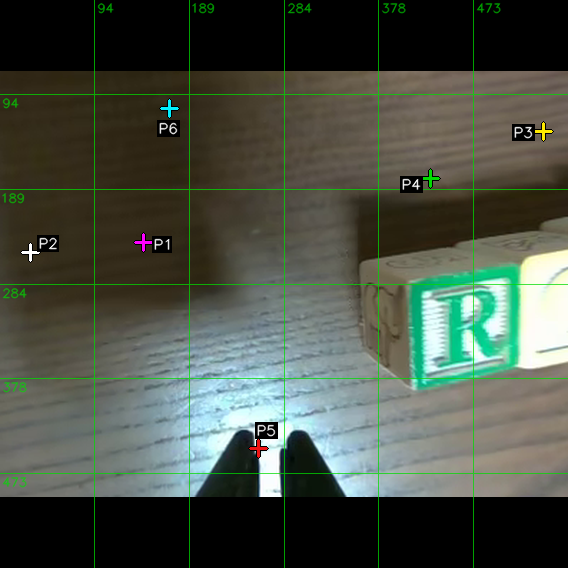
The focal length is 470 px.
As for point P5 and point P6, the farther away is point P5.
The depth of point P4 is 13.6 centimetres.
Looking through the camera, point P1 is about 12.0 centimetres away.
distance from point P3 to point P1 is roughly 12.0 centimetres
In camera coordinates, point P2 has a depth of 11.4 centimetres.
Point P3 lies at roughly 14.1 centimetres from the camera.
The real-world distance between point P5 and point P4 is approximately 9.5 centimetres.
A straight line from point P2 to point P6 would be 5.0 centimetres long.
